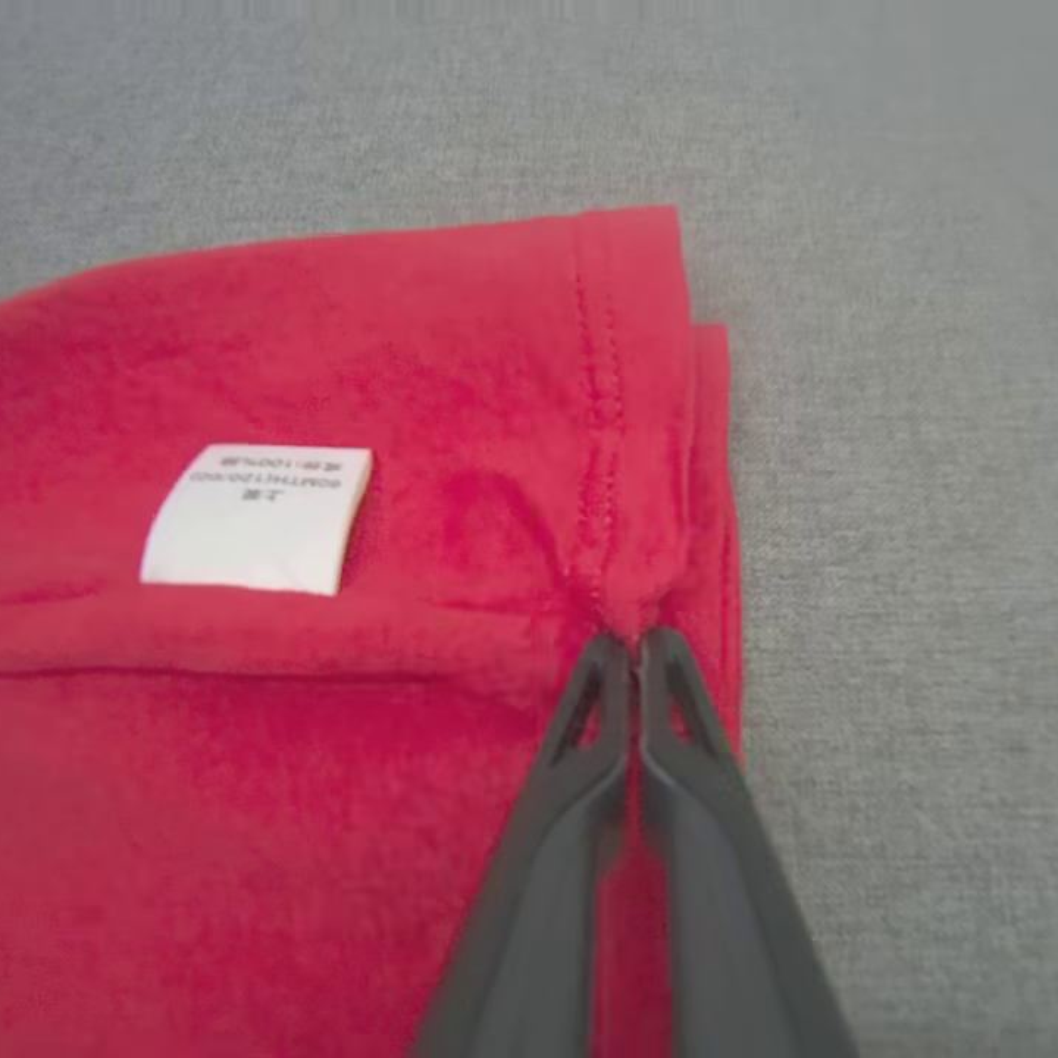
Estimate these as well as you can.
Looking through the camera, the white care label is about 0.104 meters away.
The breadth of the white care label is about 0.029 meters.
